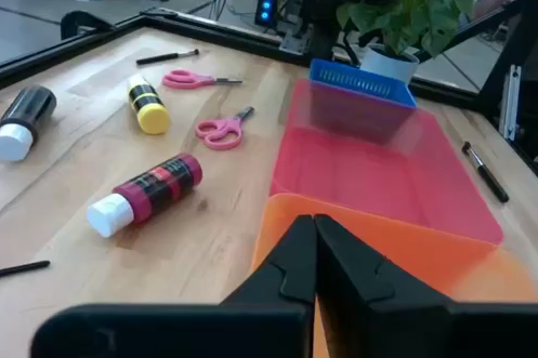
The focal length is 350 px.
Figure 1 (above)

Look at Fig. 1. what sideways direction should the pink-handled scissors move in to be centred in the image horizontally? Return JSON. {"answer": "right"}
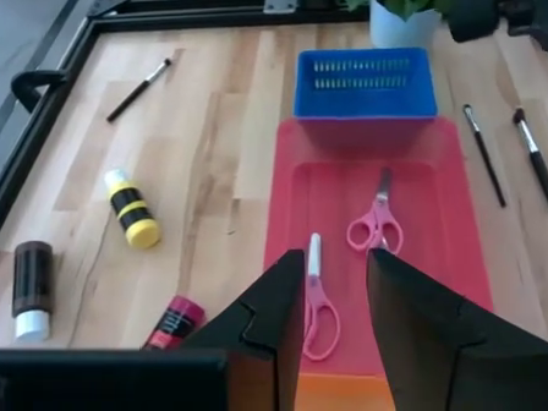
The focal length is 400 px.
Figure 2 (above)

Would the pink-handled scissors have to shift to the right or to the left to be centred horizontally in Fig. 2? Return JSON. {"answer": "left"}
